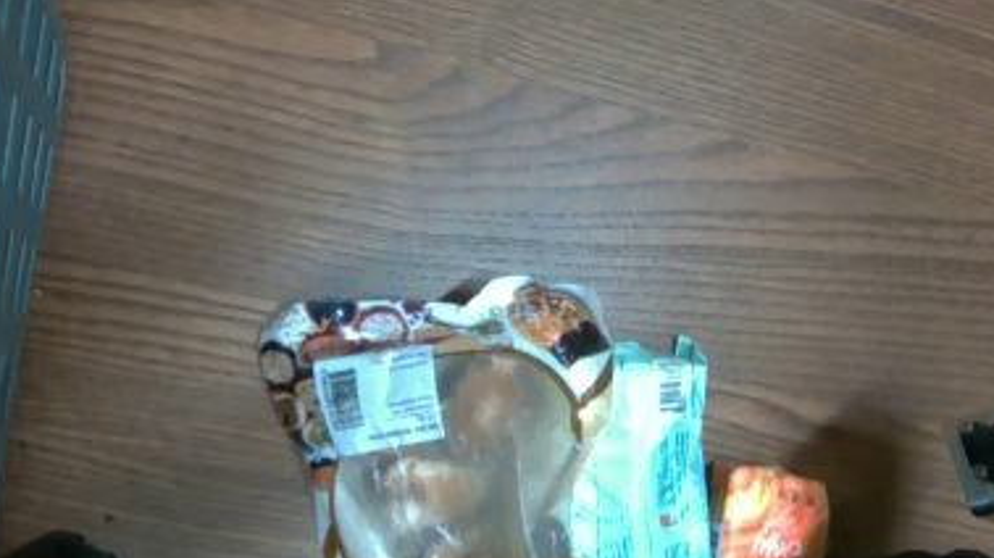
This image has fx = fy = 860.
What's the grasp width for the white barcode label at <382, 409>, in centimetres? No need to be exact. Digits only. 5
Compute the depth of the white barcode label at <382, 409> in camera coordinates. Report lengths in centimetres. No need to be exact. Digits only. 34
